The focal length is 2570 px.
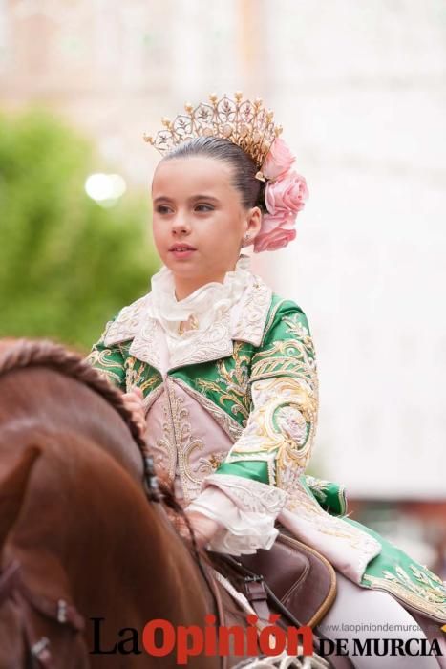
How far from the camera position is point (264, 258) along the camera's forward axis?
141 ft

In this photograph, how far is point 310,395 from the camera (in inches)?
241

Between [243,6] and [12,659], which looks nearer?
[12,659]

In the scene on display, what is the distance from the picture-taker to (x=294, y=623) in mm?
5828

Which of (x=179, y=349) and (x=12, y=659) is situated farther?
(x=179, y=349)

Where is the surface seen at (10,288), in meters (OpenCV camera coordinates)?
(-2.52, -0.55, 30.39)

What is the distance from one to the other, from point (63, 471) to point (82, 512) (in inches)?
4.3

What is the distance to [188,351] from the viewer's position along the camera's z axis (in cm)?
633

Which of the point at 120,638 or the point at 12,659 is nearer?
the point at 12,659

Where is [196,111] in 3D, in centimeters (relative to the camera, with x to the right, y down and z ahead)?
(-7, -60, 691)

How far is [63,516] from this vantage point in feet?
14.4

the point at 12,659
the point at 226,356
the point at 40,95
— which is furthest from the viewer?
the point at 40,95

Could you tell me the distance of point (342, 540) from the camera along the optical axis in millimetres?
6258

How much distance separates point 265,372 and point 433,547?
28973 millimetres

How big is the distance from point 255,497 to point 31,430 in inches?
50.1

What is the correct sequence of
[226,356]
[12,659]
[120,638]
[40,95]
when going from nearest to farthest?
[12,659]
[120,638]
[226,356]
[40,95]

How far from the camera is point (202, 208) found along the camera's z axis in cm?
641

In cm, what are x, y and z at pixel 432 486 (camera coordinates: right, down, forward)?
(371, 270, 4553)

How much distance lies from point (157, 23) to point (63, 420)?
3750 cm

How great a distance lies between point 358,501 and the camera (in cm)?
4425

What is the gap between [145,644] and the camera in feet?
15.8

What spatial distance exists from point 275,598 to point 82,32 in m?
35.3

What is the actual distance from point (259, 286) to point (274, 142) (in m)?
0.49
